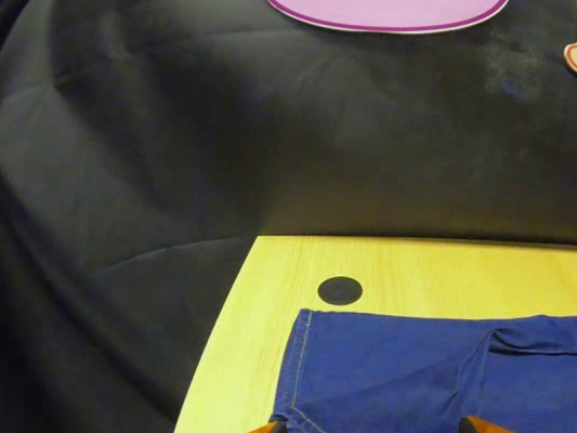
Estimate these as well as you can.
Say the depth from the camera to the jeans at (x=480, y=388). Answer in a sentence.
The z-distance from the camera to the jeans at (x=480, y=388) is 22.8 centimeters.

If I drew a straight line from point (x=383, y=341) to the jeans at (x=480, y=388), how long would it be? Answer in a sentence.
The distance from point (x=383, y=341) to the jeans at (x=480, y=388) is 11.2 centimeters.

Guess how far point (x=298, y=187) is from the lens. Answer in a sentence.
Point (x=298, y=187) has a depth from the camera of 47.8 centimeters.

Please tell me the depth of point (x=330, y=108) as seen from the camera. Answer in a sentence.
The distance between the lens and point (x=330, y=108) is 40.6 centimeters.

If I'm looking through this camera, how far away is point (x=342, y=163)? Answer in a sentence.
The photo places point (x=342, y=163) at a depth of 44.4 centimeters.

